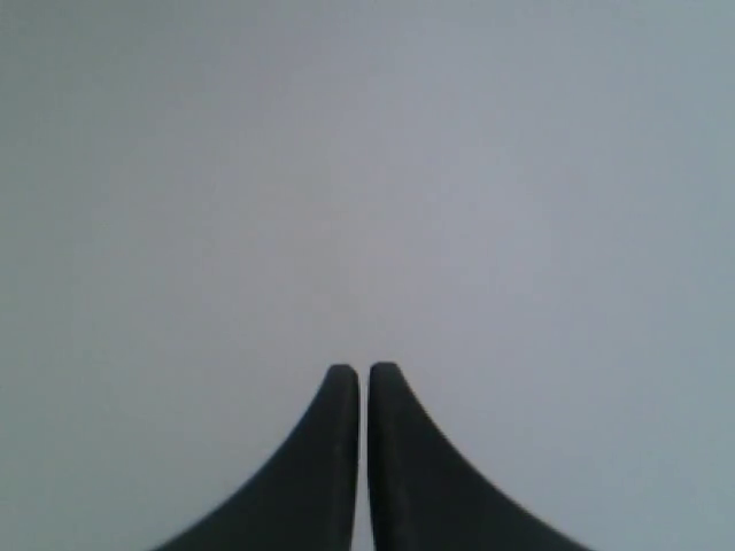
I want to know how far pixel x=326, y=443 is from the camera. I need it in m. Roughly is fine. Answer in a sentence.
From where the picture was taken, pixel x=326, y=443 is about 0.08 meters away.
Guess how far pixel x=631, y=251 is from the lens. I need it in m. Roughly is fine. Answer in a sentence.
From the viewpoint of this photo, pixel x=631, y=251 is 0.33 meters away.
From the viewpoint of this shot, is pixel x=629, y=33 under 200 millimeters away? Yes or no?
no
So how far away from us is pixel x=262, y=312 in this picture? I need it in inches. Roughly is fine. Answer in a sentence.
Pixel x=262, y=312 is at a depth of 13 inches.
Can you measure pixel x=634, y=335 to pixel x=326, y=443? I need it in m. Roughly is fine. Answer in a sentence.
The estimated distance from pixel x=326, y=443 to pixel x=634, y=335 is 0.29 meters.
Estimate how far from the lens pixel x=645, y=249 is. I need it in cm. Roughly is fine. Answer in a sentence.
Relative to the camera, pixel x=645, y=249 sits at a depth of 33 centimeters.
